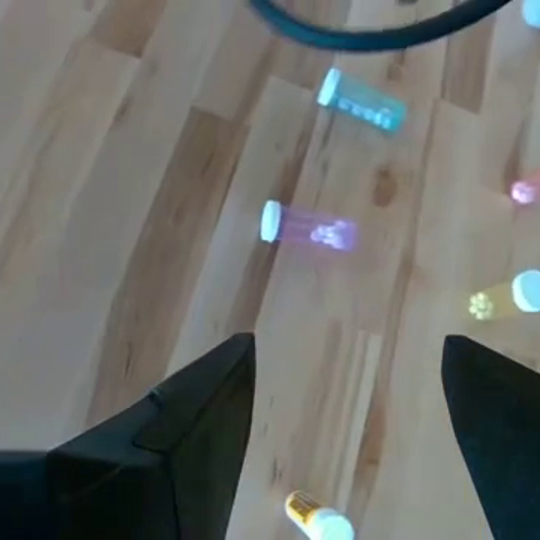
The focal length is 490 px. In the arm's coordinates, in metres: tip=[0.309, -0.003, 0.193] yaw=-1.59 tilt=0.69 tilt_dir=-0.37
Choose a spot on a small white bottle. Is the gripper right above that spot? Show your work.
Small white bottle: pixel (312, 515)
Spot straight below the gripper: (240, 397)
Offset right in the picture ~ 0.031 m
Offset up in the picture ~ -0.059 m
Picture right, in the arm's axes = (cos(yaw), sin(yaw)) = (cos(-1.59), sin(-1.59)) = (-0.019, -1.000)
Picture up, in the arm's axes = (-sin(yaw), cos(yaw)) = (1.000, -0.019)
Move = offset right * picture right + offset up * picture up = 0.031 * (-0.019, -1.000) + (-0.059) * (1.000, -0.019) = (-0.060, -0.030) m
New position = tip + move = (0.309, -0.003) + (-0.060, -0.030) = (0.249, -0.033) m
Distance to move = sqrt((-0.060)**2 + (-0.030)**2) = 0.067 m
Lined up (within 0.02 m)? 0.067 >= 0.02, so no
